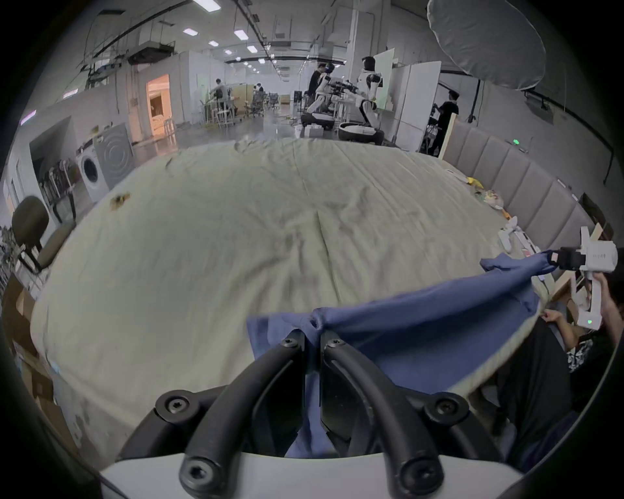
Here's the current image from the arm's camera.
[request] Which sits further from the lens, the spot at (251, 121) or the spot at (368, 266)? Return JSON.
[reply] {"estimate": "spot at (251, 121)"}
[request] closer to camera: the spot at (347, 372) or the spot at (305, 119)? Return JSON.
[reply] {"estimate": "spot at (347, 372)"}
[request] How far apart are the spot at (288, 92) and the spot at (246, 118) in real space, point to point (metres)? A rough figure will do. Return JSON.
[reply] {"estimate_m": 1.8}
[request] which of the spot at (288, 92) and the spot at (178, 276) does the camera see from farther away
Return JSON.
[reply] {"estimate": "spot at (288, 92)"}
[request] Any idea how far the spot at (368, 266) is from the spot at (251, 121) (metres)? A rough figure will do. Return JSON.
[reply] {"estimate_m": 5.9}
